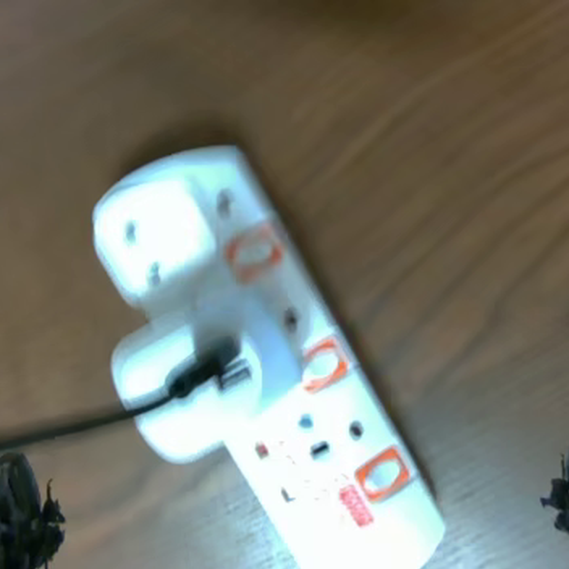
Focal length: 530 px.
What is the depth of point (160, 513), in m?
0.262
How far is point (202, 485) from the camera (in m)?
0.257
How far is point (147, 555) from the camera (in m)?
0.266
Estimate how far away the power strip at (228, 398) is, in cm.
21.1
